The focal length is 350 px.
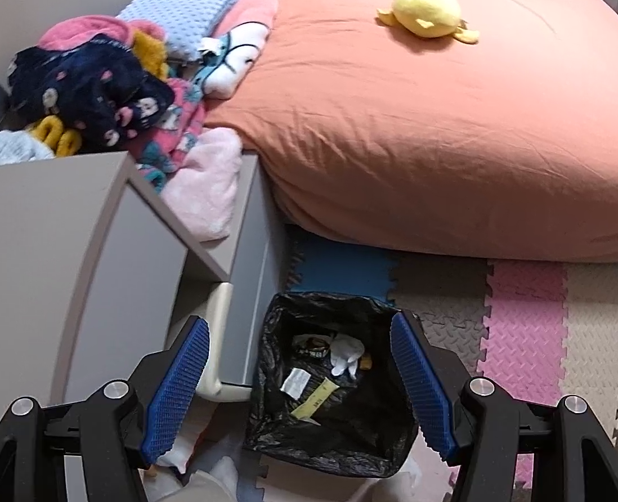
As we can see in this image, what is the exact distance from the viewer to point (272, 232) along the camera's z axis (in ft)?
2.772

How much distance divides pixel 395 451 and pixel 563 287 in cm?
74.7

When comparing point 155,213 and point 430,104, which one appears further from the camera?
point 430,104

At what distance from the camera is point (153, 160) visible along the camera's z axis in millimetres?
542

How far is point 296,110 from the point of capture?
2.135ft

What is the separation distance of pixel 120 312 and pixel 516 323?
0.980m

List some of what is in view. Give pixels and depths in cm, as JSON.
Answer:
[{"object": "grey cabinet", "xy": [7, 259], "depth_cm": 24.7}, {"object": "black bag", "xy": [373, 440], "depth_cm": 68.2}, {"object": "yellow strip", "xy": [314, 400], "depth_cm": 83.1}, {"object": "white tissue", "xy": [348, 352], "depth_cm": 87.0}, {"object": "yellow plush", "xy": [426, 9], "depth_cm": 65.2}, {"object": "orange bed", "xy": [469, 107], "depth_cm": 62.8}]

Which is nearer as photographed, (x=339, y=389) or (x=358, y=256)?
(x=339, y=389)

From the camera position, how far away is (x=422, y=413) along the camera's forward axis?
8.4cm

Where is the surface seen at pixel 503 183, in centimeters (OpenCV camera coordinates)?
(40.6, -13.6, 63.0)

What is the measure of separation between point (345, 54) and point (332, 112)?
0.197m

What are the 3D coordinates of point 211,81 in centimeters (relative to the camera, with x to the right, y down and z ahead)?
(-19.7, -34.2, 62.4)

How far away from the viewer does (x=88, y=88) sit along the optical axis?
0.399 m

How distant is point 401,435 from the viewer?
1.996 feet

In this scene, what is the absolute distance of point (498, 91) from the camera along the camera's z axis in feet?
2.105

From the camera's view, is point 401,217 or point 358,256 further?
point 358,256

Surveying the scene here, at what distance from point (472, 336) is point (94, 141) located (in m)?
0.988

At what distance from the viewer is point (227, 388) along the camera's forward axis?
1.877 feet
